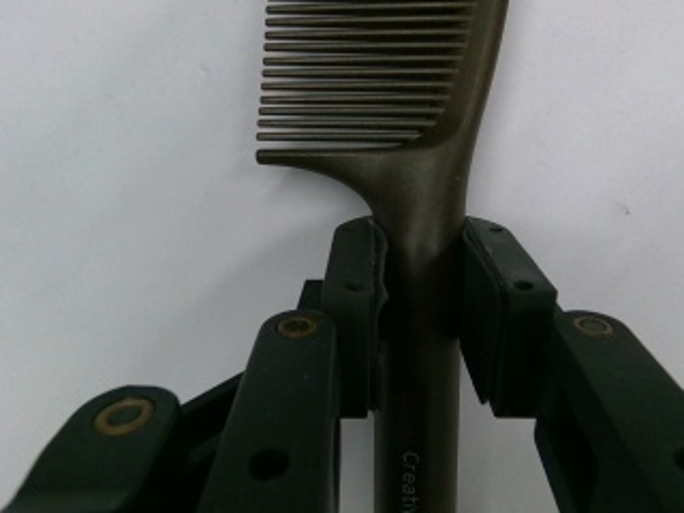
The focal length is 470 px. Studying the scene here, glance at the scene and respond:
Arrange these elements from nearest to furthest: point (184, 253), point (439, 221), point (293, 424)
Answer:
point (293, 424)
point (439, 221)
point (184, 253)

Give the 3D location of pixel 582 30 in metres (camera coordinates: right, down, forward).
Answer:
(0.055, -0.052, 0.101)

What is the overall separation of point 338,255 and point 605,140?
7.0 centimetres

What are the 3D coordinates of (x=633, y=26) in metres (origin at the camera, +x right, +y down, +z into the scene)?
(0.067, -0.053, 0.100)

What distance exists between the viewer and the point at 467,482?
0.115 meters

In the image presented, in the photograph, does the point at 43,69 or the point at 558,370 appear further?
the point at 43,69

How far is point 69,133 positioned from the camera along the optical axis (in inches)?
4.69

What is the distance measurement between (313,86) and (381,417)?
2.70 inches

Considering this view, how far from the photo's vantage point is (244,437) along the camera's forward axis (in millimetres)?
54

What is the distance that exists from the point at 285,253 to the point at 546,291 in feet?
0.210

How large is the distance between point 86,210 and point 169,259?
0.024 metres

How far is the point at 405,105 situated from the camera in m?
0.090

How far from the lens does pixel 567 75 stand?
10.3 cm

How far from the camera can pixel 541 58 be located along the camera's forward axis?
0.338ft

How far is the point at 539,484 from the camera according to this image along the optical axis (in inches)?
4.42

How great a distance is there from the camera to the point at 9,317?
0.125 meters

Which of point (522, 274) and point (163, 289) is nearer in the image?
point (522, 274)

